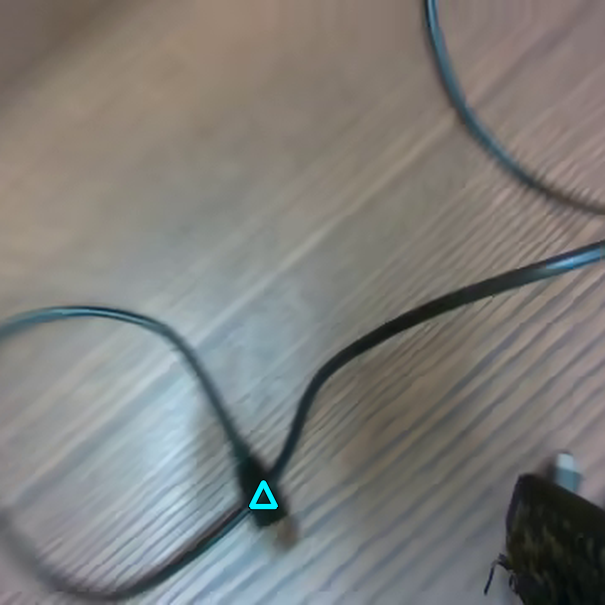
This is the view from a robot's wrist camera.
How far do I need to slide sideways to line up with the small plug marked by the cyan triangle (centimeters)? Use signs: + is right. 0.7
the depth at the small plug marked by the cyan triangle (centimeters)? 23.0
